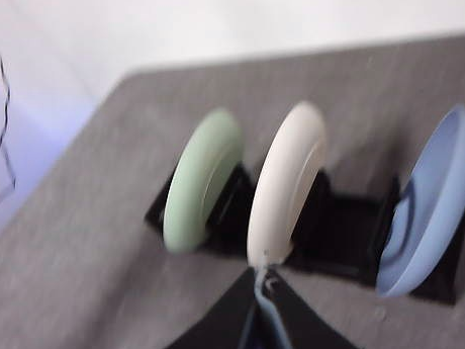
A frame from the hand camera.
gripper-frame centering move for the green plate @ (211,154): 5.7 centimetres left, then 7.9 centimetres down
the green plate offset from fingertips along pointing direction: 39.1 centimetres
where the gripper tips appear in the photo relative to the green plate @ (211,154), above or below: below
